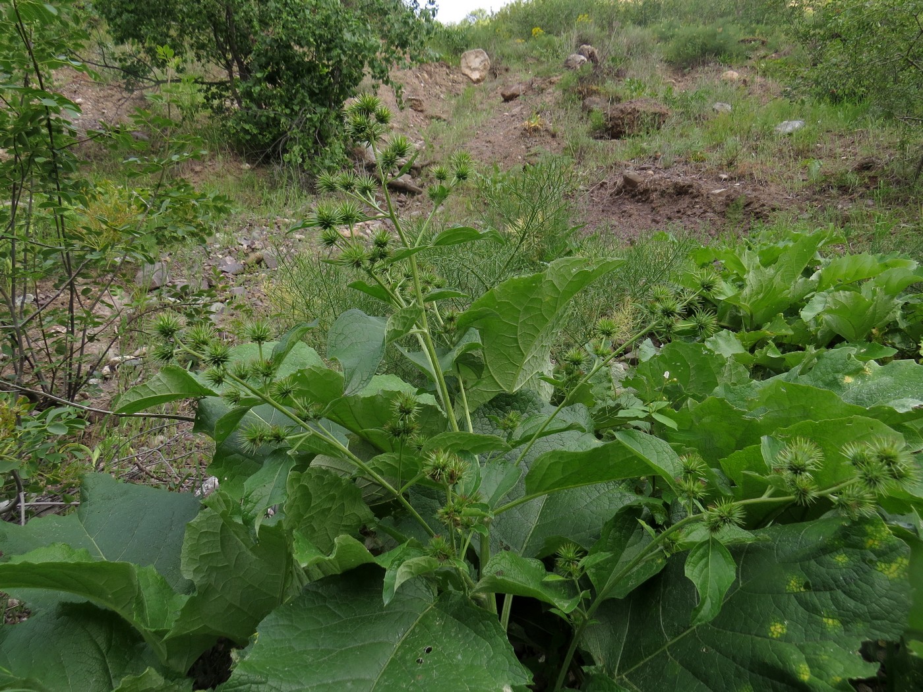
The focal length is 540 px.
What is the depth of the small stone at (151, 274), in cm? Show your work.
Edges: (134, 278), (168, 278)
Real size ≈ 25.3 cm
Size in pixels = 168 - 134 = 34 px
Depth = focal length × real size / size in pixels = 540 × 25.3 / 34 = 401.8 cm
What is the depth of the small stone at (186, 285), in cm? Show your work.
Edges: (172, 284), (209, 282)
Real size ≈ 27.7 cm
Size in pixels = √((209 - 172)² + (284 - 282)²) = 37 px
Depth = focal length × real size / size in pixels = 540 × 27.7 / 37 = 404.3 cm
